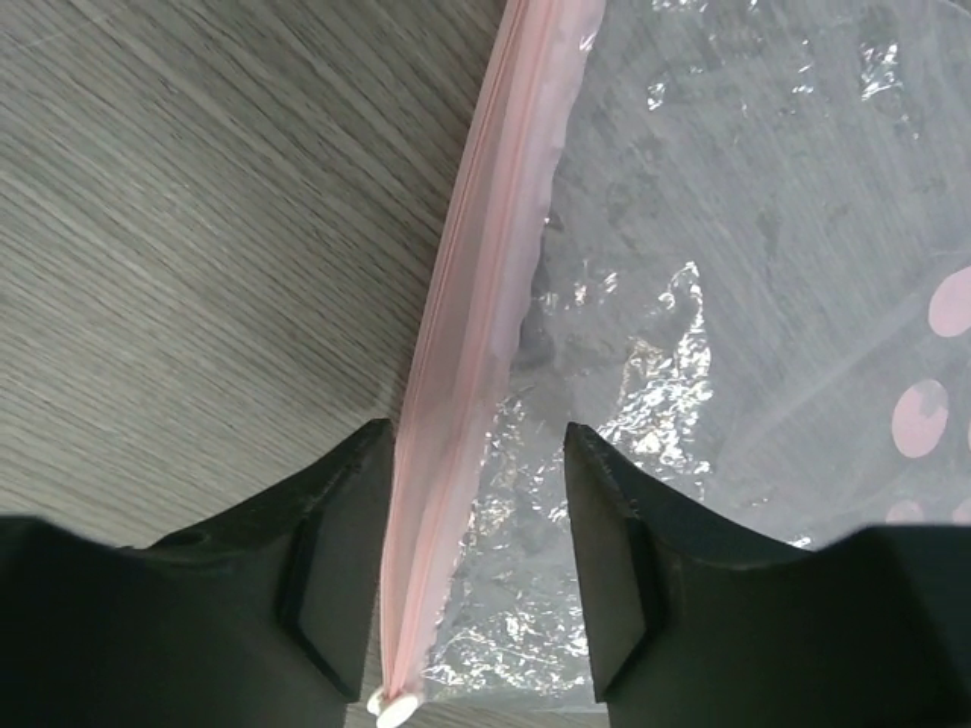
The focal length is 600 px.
What is the projected distance from the fingertips to the bag at 750,310 along the approach direction? Round it. -> 2 inches
